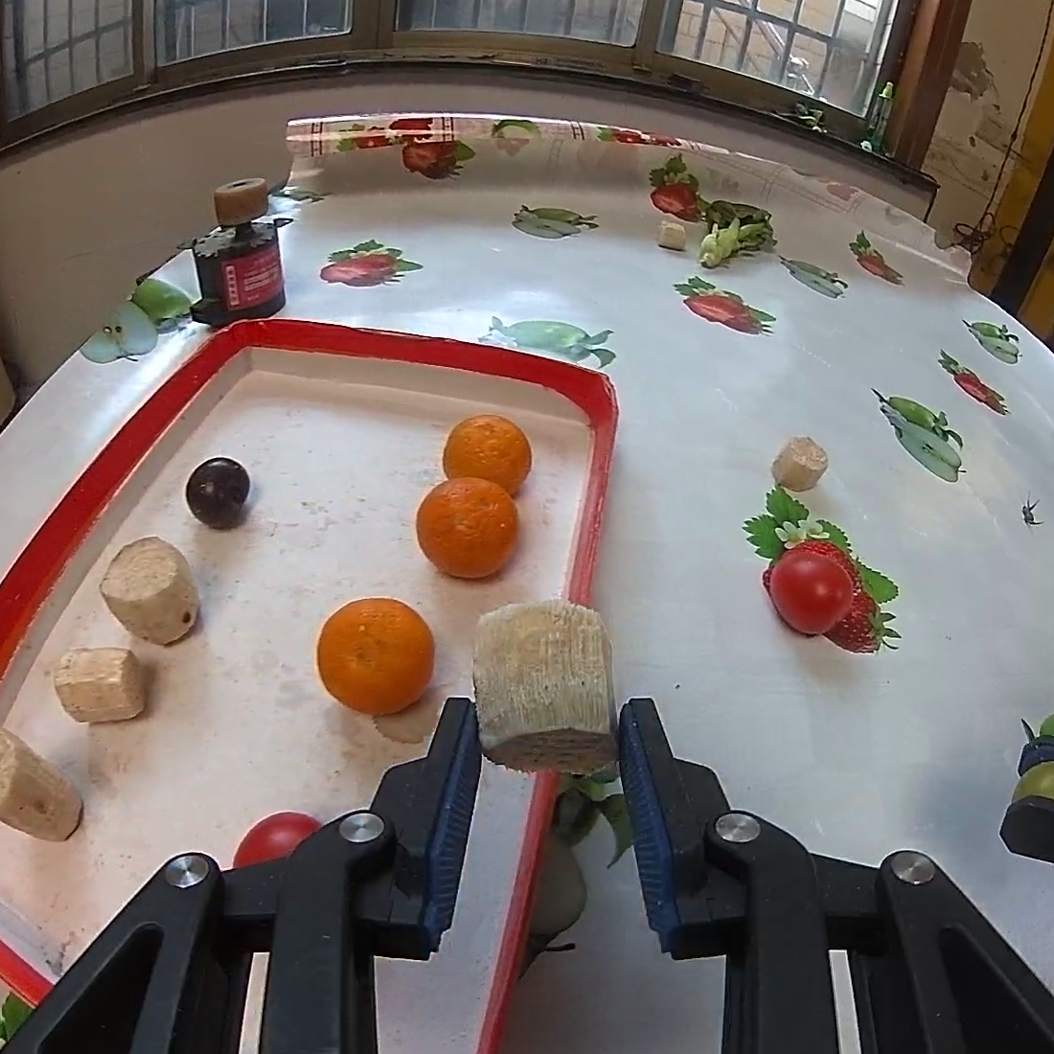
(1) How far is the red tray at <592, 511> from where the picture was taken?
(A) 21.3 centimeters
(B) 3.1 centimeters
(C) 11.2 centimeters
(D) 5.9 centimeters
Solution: A
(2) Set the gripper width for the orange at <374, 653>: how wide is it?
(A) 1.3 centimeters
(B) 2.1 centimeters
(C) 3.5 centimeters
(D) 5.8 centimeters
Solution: C
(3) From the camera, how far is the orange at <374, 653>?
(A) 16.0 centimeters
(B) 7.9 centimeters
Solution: A
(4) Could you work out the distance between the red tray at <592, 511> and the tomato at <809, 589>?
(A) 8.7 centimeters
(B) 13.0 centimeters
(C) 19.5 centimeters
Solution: A
